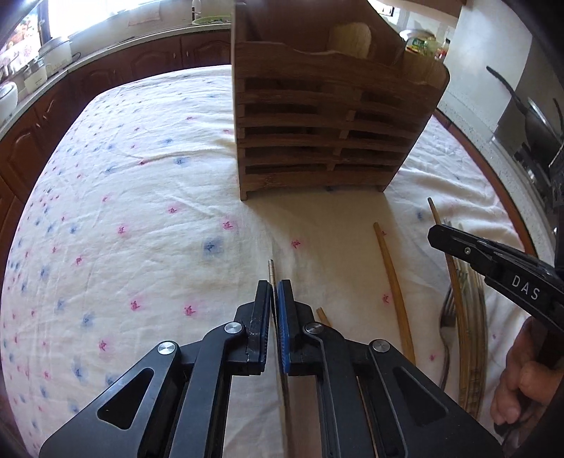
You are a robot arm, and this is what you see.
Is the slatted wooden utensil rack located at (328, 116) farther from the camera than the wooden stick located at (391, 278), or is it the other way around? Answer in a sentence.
Looking at the slatted wooden utensil rack located at (328, 116) and the wooden stick located at (391, 278), the one further back is the wooden stick.
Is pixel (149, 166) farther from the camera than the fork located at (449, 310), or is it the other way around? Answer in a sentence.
Looking at pixel (149, 166) and the fork located at (449, 310), the one further back is pixel (149, 166).
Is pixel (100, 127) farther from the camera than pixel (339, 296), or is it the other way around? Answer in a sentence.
Looking at pixel (100, 127) and pixel (339, 296), the one further back is pixel (100, 127).
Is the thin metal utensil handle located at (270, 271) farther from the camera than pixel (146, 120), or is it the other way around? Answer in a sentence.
Looking at the thin metal utensil handle located at (270, 271) and pixel (146, 120), the one further back is pixel (146, 120).
